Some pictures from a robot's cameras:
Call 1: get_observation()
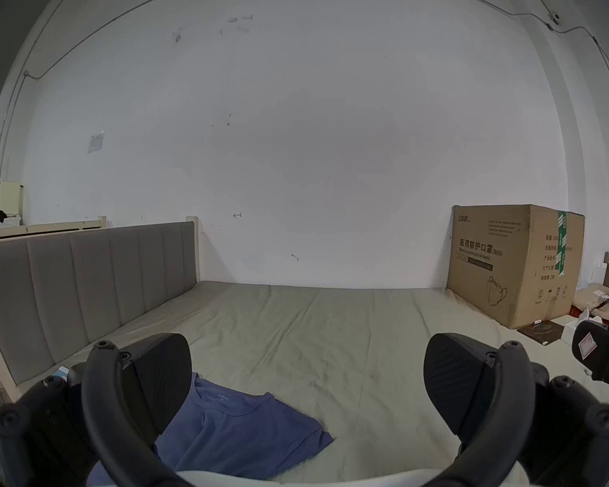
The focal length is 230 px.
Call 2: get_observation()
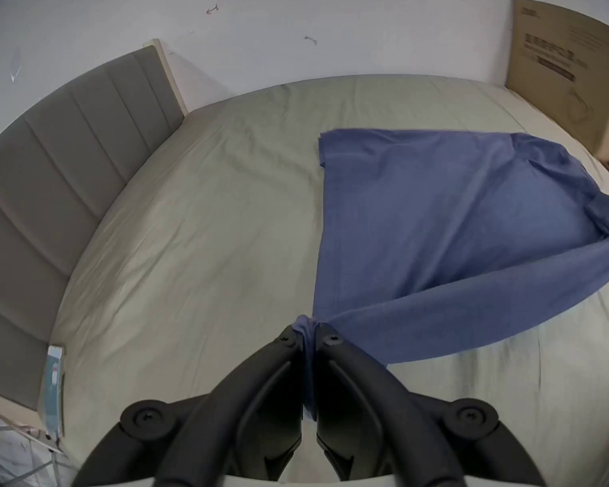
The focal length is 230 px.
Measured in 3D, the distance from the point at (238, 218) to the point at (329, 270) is 15.4cm.
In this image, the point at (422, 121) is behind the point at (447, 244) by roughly 18.1cm.
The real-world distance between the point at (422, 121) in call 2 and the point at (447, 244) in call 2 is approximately 33.8cm.
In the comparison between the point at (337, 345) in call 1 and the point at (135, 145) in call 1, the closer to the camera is the point at (337, 345) in call 1.
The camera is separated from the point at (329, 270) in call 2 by 24.0cm.
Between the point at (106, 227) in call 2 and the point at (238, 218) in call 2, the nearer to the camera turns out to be the point at (238, 218) in call 2.
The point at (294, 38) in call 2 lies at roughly 60.3cm from the camera.
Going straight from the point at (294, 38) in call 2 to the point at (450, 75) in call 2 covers 65.4cm.
